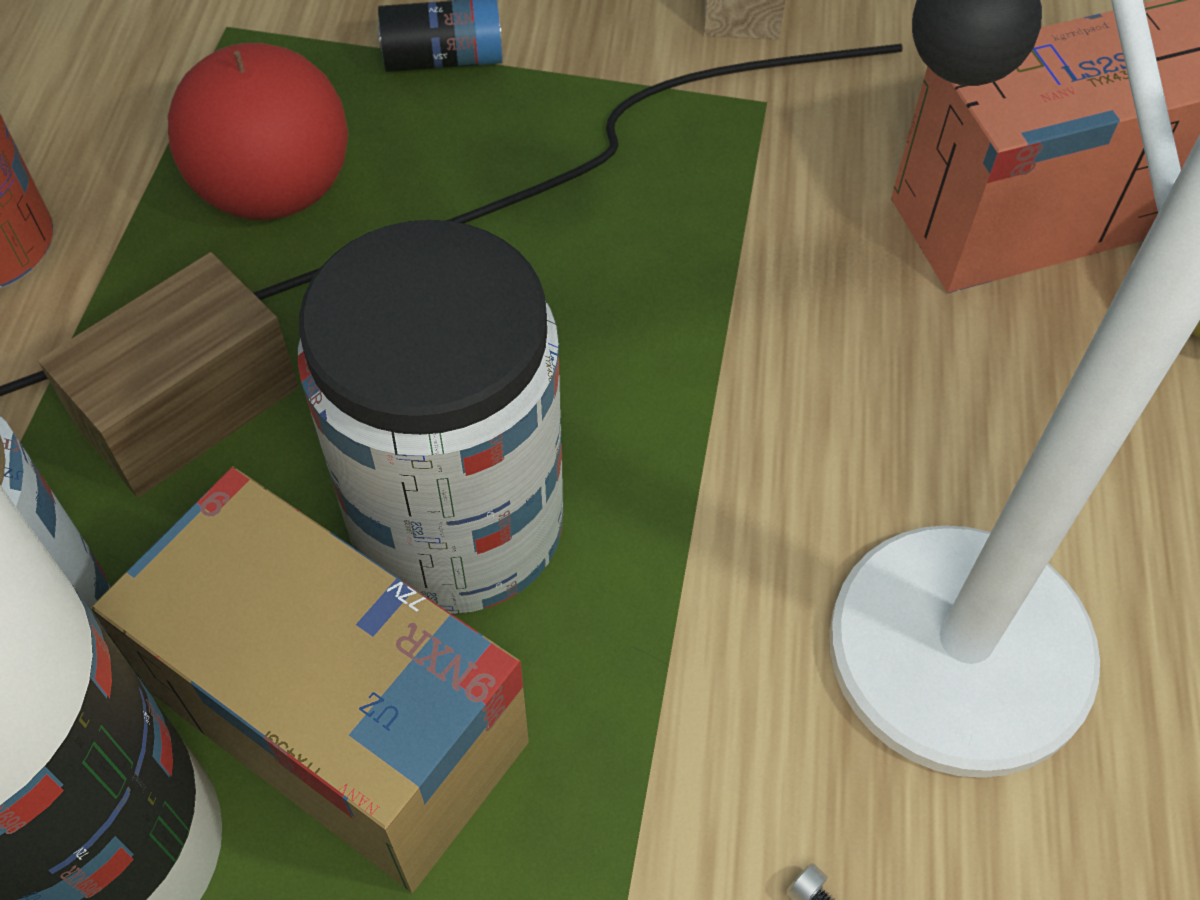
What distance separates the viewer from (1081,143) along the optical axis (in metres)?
0.57

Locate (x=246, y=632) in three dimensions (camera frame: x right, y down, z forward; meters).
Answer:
(-0.118, 0.061, 0.454)

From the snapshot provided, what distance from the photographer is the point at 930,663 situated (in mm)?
523

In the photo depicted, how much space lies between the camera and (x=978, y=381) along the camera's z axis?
61.1cm

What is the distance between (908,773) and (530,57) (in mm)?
420

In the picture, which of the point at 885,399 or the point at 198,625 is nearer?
the point at 198,625

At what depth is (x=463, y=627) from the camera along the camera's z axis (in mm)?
456

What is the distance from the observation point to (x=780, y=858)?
49.6 centimetres

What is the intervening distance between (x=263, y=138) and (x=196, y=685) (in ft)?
0.87

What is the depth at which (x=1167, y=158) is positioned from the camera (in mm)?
336

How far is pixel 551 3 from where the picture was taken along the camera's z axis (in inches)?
29.28

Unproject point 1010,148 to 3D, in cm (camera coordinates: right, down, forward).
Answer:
(17.0, -12.5, 56.0)

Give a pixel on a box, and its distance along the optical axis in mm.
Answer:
(321, 673), 447 mm

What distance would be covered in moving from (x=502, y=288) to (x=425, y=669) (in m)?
0.13

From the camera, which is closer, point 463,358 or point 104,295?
point 463,358

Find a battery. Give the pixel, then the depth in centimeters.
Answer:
[439, 34], 68.7 centimeters

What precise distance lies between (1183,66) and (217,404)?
43.9cm

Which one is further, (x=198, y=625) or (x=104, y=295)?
(x=104, y=295)

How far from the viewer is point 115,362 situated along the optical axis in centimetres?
54.8
